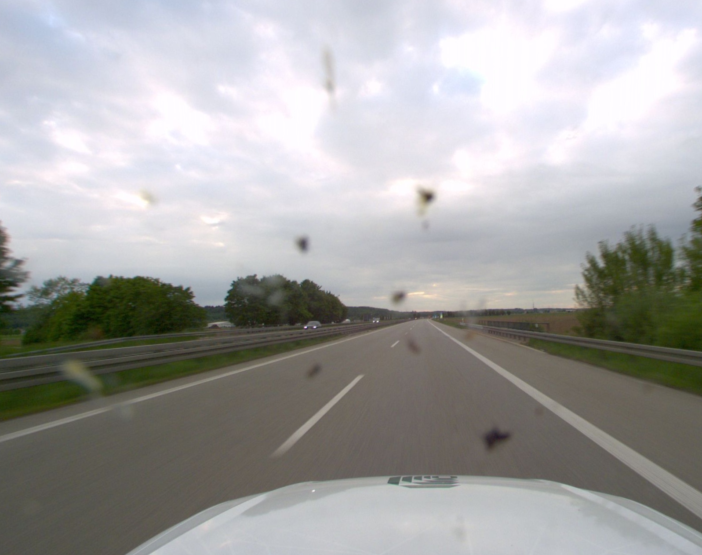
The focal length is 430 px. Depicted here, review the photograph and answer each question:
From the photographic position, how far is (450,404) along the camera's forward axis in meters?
7.19

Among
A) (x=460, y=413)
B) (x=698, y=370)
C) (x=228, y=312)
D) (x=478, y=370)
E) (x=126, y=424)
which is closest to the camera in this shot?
(x=460, y=413)

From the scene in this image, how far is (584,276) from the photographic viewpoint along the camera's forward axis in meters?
25.1

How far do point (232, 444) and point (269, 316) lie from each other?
255ft

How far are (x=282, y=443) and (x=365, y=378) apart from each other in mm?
5731

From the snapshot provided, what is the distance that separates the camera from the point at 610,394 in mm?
7422

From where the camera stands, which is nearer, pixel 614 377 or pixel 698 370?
pixel 698 370

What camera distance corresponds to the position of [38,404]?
8.63 metres

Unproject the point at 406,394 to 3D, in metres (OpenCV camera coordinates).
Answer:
(1.15, 2.34, 8.39)

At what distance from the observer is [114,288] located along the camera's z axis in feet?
217

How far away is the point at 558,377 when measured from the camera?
9830mm

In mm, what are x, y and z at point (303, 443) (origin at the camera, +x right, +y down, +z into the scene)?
(-561, 2032, 5291)

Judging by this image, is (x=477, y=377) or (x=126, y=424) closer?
(x=126, y=424)

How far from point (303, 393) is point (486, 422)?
433cm

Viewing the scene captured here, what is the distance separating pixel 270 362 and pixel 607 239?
67.6 feet

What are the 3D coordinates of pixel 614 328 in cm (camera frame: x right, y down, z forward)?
(1174, 222, 1728)

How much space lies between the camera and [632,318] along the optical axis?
1526cm

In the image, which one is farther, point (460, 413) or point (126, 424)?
point (126, 424)

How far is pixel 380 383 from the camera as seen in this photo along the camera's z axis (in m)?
9.87

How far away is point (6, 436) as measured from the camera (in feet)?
21.0

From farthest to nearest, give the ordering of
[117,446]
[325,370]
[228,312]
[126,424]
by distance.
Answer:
[228,312] → [325,370] → [126,424] → [117,446]

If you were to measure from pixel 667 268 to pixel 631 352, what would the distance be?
564 inches

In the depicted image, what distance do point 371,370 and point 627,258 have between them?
2128cm
